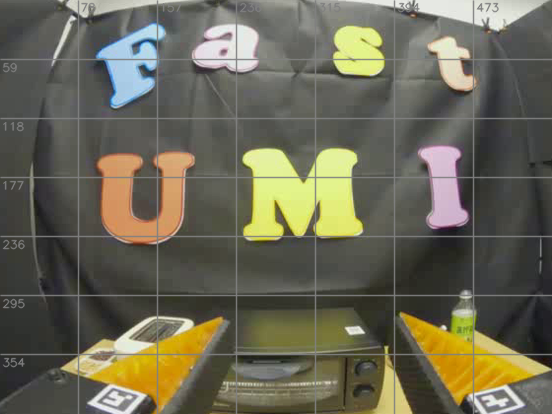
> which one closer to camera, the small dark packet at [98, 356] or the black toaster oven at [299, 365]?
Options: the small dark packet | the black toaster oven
the black toaster oven
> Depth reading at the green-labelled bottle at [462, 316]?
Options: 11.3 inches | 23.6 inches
23.6 inches
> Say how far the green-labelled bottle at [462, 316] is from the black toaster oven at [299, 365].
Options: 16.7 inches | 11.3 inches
16.7 inches
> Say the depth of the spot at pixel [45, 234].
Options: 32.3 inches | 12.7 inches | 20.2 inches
32.3 inches
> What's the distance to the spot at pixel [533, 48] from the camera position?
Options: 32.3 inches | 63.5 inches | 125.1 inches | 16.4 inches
32.3 inches
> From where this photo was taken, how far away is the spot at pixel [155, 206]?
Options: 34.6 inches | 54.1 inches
34.6 inches
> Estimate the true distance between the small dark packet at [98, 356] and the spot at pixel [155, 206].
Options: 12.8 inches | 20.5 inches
20.5 inches
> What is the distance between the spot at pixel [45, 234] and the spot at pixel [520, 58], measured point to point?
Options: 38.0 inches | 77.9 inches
77.9 inches
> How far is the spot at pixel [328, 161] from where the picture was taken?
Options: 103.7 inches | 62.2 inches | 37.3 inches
37.3 inches
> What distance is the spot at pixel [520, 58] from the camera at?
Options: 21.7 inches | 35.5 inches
35.5 inches
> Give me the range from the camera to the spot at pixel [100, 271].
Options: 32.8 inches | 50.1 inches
32.8 inches
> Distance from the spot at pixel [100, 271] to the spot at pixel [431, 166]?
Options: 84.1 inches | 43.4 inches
43.4 inches
